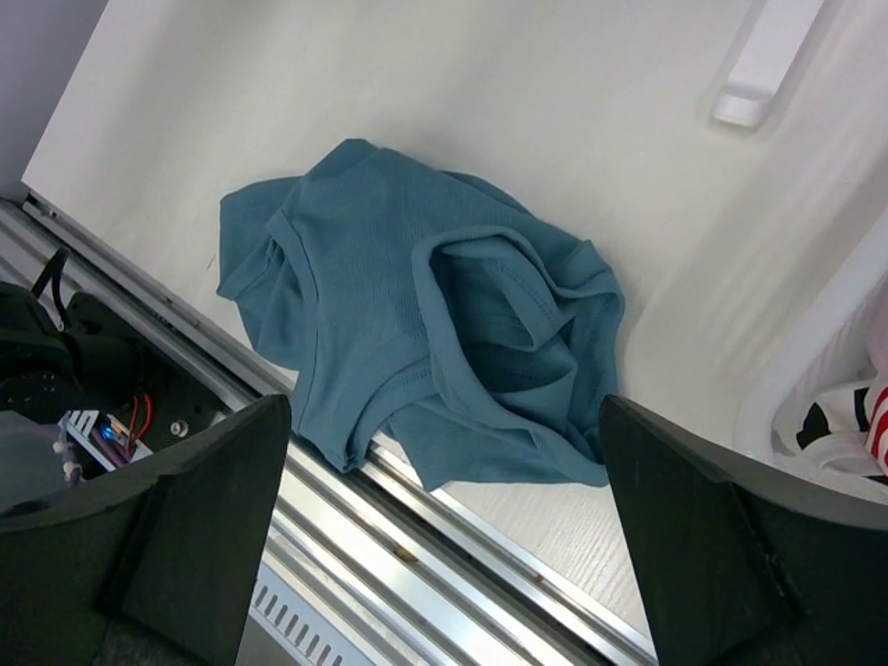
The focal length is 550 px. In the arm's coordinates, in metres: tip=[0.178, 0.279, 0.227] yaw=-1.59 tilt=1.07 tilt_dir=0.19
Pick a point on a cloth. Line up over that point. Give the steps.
Cloth: at (441, 319)
Going straight down, the gripper lands at: (561, 418)
Offset right in the picture ≈ -0.060 m
Offset up in the picture ≈ 0.057 m
Picture right, in the arm's axes = (cos(yaw), sin(yaw)) = (cos(-1.59), sin(-1.59)) = (-0.019, -1.000)
Picture up, in the arm's axes = (-sin(yaw), cos(yaw)) = (1.000, -0.019)
Move = offset right × picture right + offset up × picture up = -0.060 × (-0.019, -1.000) + 0.057 × (1.000, -0.019) = (0.058, 0.059) m
New position = tip + move = (0.178, 0.279) + (0.058, 0.059) = (0.236, 0.338) m
Length of the move = √(0.058² + 0.059²) = 0.083 m
Already lined up (within 0.02 m)? 0.083 ≥ 0.02, so no
